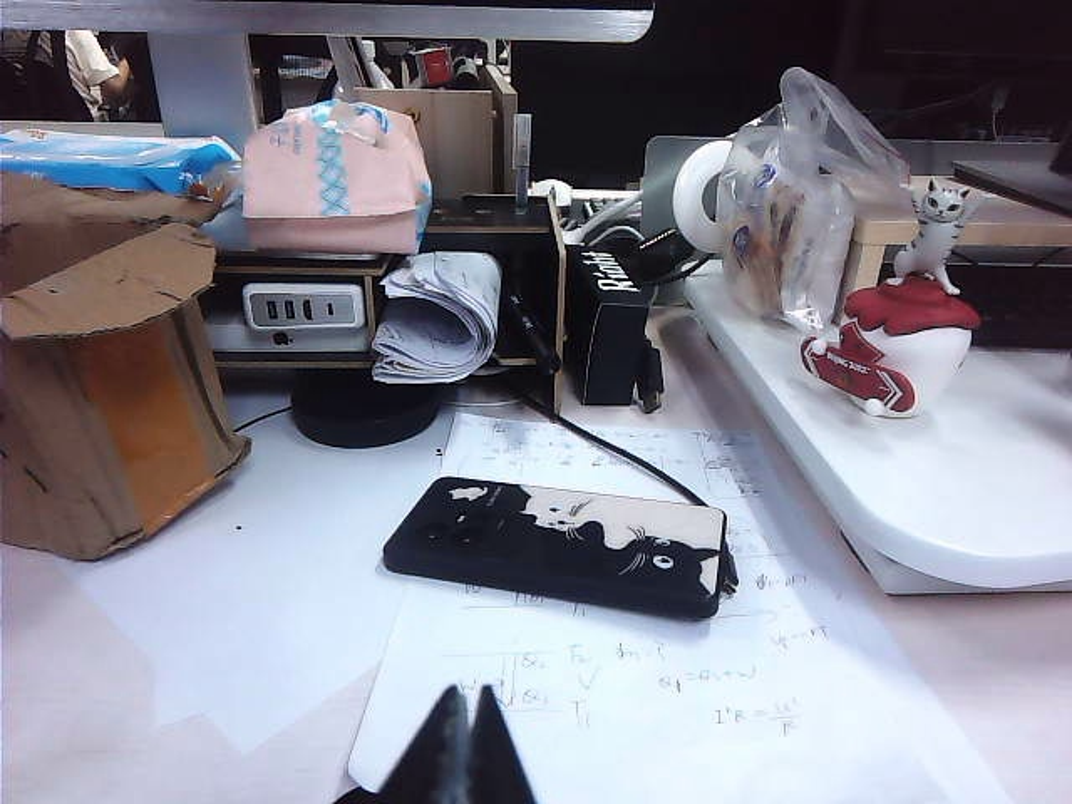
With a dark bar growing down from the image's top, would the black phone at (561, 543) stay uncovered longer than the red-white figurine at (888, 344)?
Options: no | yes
yes
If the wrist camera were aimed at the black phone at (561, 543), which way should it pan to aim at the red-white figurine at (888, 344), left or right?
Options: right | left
right
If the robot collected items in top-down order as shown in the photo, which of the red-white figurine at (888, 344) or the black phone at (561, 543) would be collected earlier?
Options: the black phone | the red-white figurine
the red-white figurine
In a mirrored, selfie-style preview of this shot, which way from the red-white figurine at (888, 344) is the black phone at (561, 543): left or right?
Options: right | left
right
